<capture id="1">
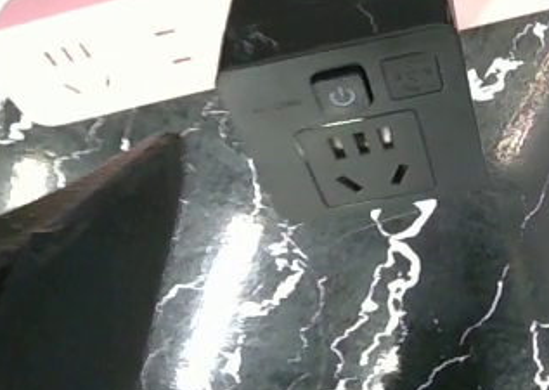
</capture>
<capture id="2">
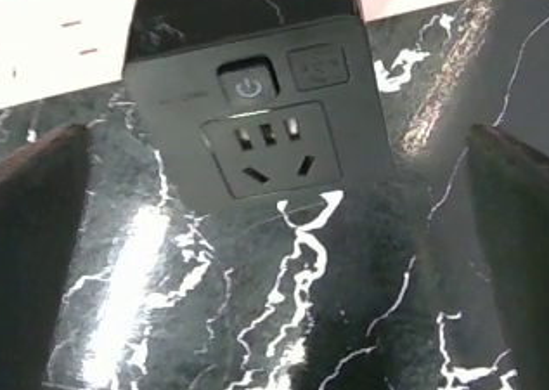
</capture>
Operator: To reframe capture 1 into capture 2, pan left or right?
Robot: Right
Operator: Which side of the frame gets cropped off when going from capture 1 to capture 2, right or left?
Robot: Left
